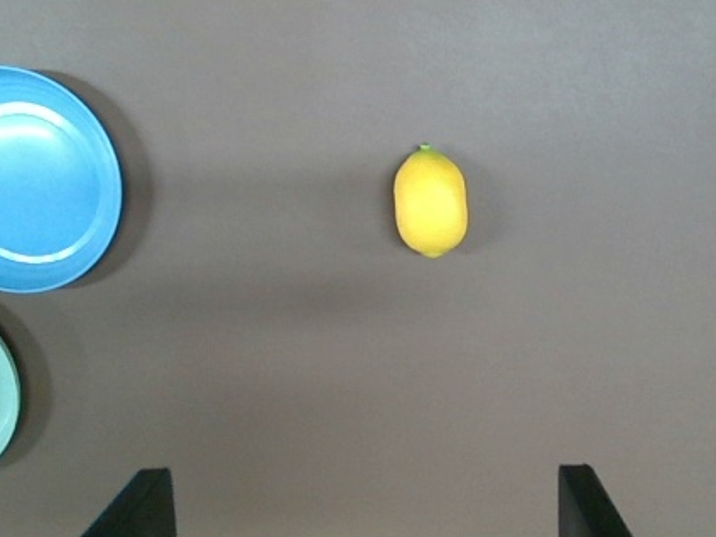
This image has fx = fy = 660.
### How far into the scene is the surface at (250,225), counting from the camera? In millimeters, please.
594 millimeters.

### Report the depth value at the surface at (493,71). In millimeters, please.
534 millimeters.

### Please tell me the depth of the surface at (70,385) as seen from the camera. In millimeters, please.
657 millimeters.

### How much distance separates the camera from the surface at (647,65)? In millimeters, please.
516 millimeters.

